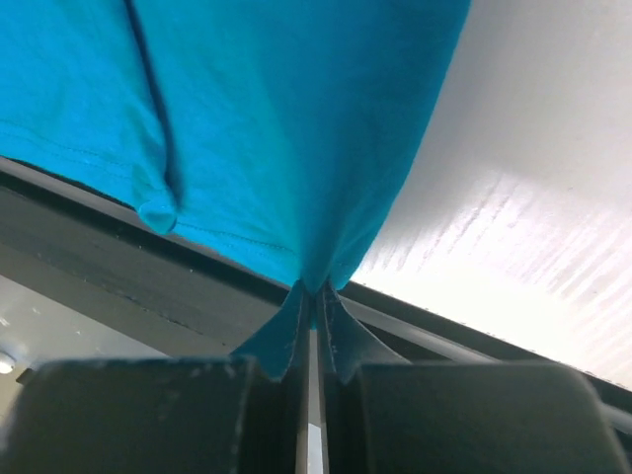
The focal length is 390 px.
Comparing the spot at <179, 140> with the spot at <3, 368>, the object at greater depth is the spot at <3, 368>.
Comparing the spot at <393, 416> with the spot at <461, 286>, the object at greater depth is the spot at <461, 286>.
Comparing the spot at <384, 55> with the spot at <4, 334>, the object at greater depth is the spot at <4, 334>.
As the crow flies, the spot at <612, 30> to the spot at <461, 286> is 8.5 cm.
The direct distance between the spot at <4, 334> and the spot at <179, 140> works out to 50.4 cm.
From where the picture was taken, the spot at <612, 30> is about 7.6 cm away.
The distance separating the spot at <3, 368> and the spot at <384, 55> is roughly 73.3 cm.
